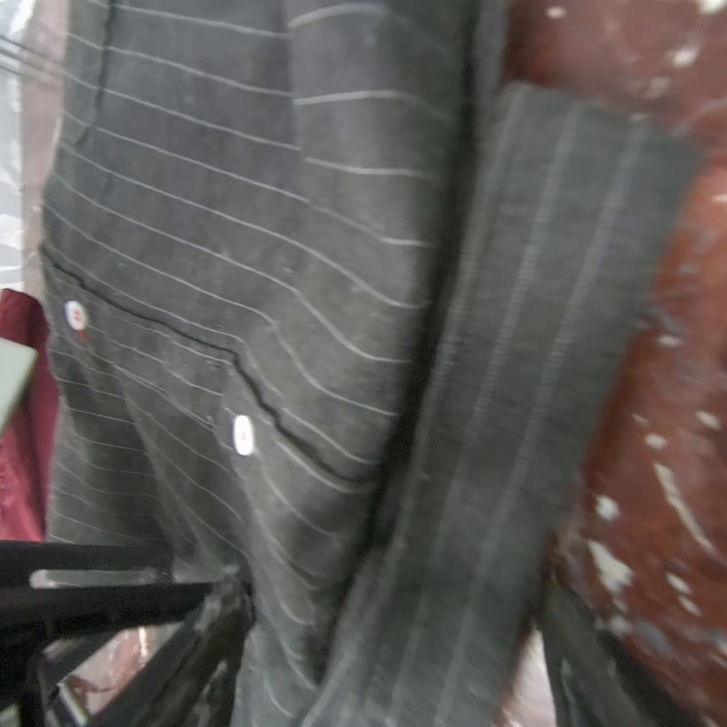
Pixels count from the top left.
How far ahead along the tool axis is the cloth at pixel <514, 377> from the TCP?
16 mm
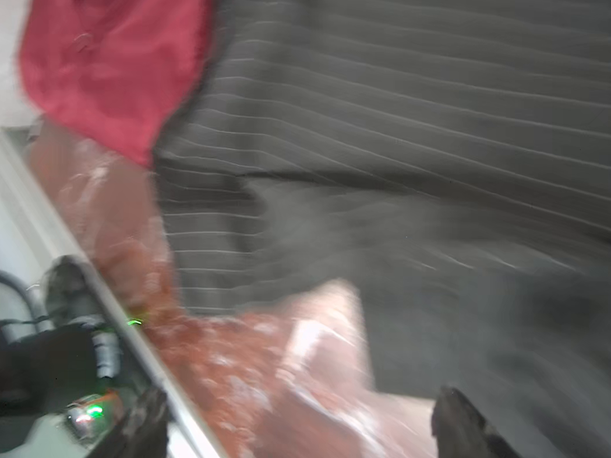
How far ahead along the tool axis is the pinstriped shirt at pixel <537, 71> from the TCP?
131 mm
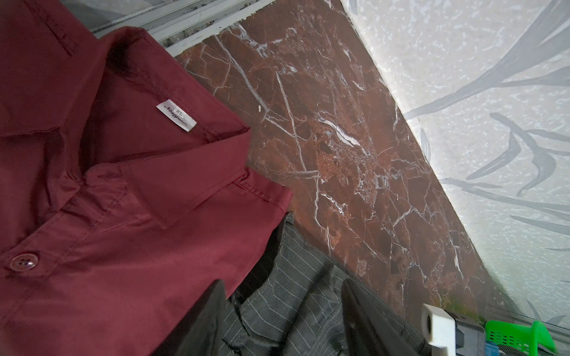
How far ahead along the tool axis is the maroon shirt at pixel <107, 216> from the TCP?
69 mm
